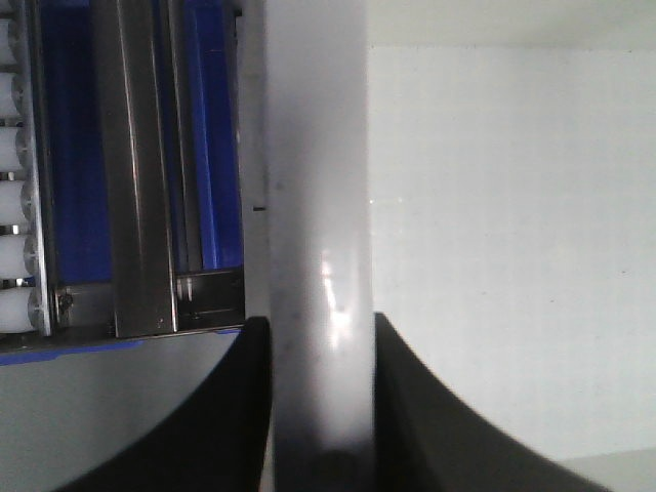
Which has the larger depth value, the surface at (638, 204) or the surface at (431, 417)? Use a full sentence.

Of the two, the surface at (638, 204) and the surface at (431, 417), the farther is the surface at (638, 204).

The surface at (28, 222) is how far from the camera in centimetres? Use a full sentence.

In this image, the depth of the surface at (28, 222) is roughly 33.0 centimeters.

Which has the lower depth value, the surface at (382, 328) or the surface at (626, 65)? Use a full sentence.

Between the surface at (626, 65) and the surface at (382, 328), the nearer to the camera turns out to be the surface at (382, 328).

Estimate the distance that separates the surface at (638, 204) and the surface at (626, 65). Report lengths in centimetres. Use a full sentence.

The distance separating the surface at (638, 204) and the surface at (626, 65) is roughly 8.7 centimeters.

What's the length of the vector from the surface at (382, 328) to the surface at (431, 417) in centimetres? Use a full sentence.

The straight-line distance between the surface at (382, 328) and the surface at (431, 417) is 3.2 centimeters.

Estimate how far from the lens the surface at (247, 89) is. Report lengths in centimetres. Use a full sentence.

The surface at (247, 89) lies at roughly 30.7 centimeters from the camera.

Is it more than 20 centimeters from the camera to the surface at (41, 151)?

yes

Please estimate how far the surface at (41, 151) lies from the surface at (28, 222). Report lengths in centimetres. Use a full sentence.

Measured point to point, the surface at (41, 151) and the surface at (28, 222) are 4.8 centimeters apart.

